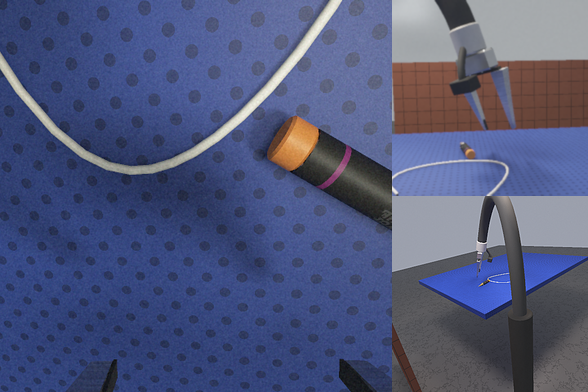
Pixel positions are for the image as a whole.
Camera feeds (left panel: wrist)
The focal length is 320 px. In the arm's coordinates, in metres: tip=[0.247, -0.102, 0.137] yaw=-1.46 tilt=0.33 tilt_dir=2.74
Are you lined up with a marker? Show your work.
Marker: at (380, 195)
Going straight down, the gripper lands at: (231, 277)
Error right in the picture: about 0.045 m
Error up in the picture: about 0.046 m
Picture right, in the arm's axes = (cos(yaw), sin(yaw)) = (cos(-1.46), sin(-1.46)) = (0.111, -0.994)
Picture up, in the arm's axes = (-sin(yaw), cos(yaw)) = (0.994, 0.111)
Move = error right * picture right + error up * picture up = 0.045 * (0.111, -0.994) + 0.046 * (0.994, 0.111) = (0.051, -0.040) m
New position = tip + move = (0.247, -0.102) + (0.051, -0.040) = (0.298, -0.142) m
Distance to move = sqrt(0.051^2 + (-0.040)^2) = 0.065 m
Lined up (within 0.02 m)? 0.065 >= 0.02, so no
